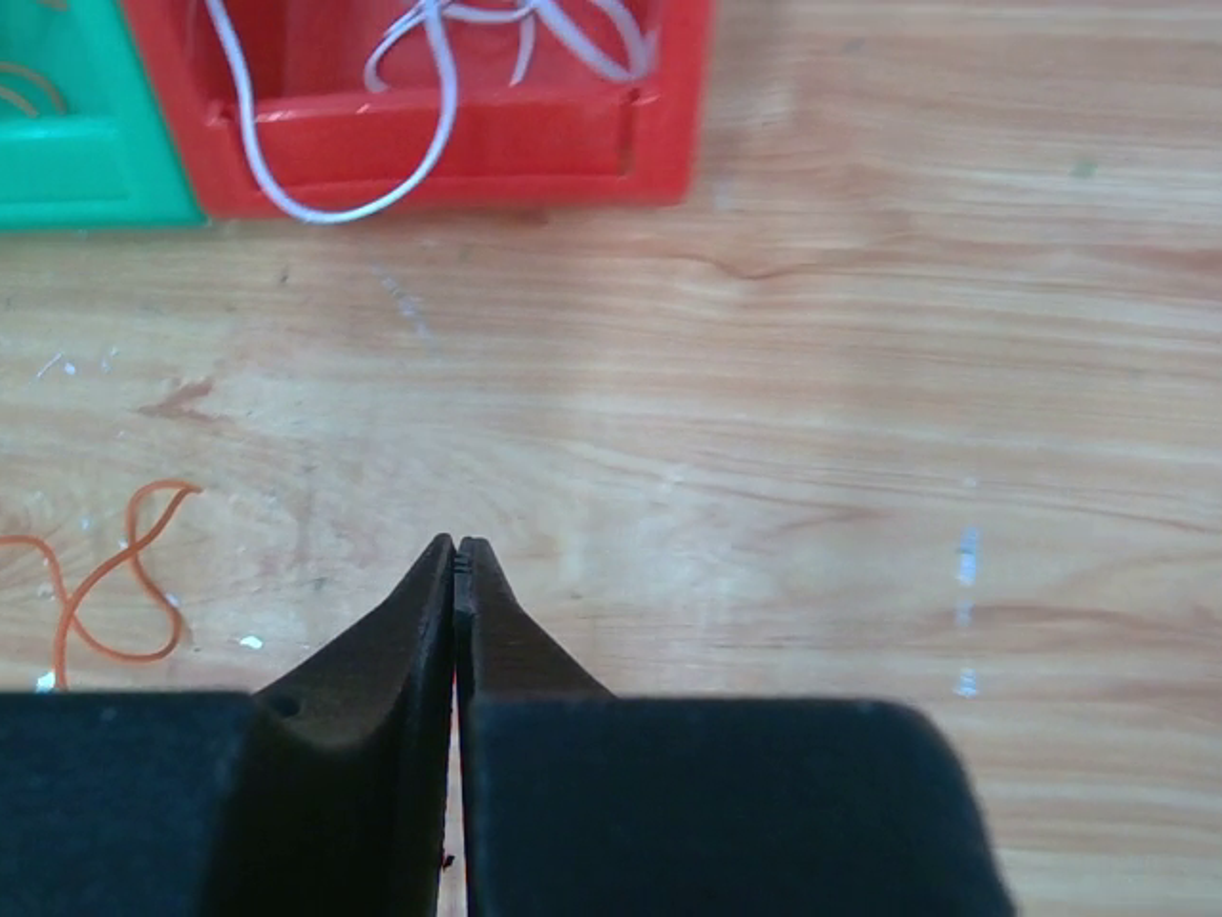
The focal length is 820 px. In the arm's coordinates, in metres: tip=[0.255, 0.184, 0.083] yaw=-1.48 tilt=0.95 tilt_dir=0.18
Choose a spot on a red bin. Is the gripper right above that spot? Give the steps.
Red bin: at (514, 153)
Going straight down, the gripper lands at: (508, 548)
Offset right in the picture: about 0.006 m
Offset up in the picture: about 0.091 m
Picture right, in the arm's axes = (cos(yaw), sin(yaw)) = (cos(-1.48), sin(-1.48)) = (0.091, -0.996)
Picture up, in the arm's axes = (-sin(yaw), cos(yaw)) = (0.996, 0.091)
Move = offset right * picture right + offset up * picture up = 0.006 * (0.091, -0.996) + 0.091 * (0.996, 0.091) = (0.091, 0.002) m
New position = tip + move = (0.255, 0.184) + (0.091, 0.002) = (0.346, 0.186) m
Distance to move = sqrt(0.091^2 + 0.002^2) = 0.091 m
Lined up (within 0.02 m)? 0.091 >= 0.02, so no
